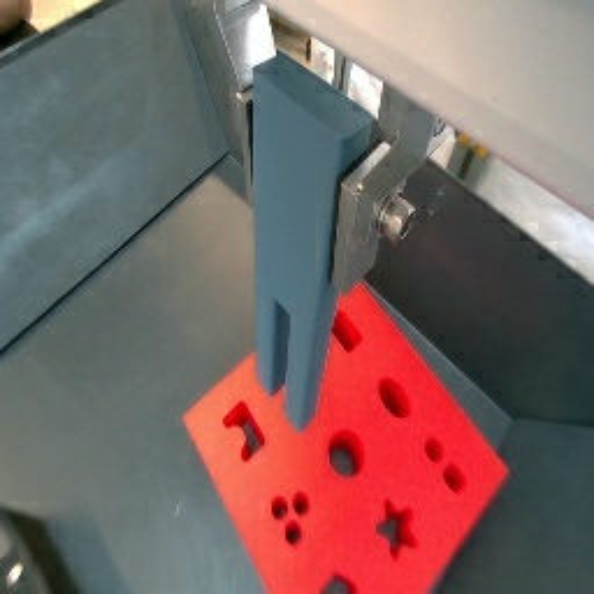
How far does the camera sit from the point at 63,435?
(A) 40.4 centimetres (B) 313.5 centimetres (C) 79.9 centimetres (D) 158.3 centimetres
(A)
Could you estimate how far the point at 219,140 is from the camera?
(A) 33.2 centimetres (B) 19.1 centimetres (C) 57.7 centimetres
(C)
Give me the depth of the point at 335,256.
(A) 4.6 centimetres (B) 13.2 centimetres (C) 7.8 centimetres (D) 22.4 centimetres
(B)
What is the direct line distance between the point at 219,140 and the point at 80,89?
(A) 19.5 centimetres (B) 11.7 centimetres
(A)
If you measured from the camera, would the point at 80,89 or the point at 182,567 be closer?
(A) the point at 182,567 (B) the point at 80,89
(A)
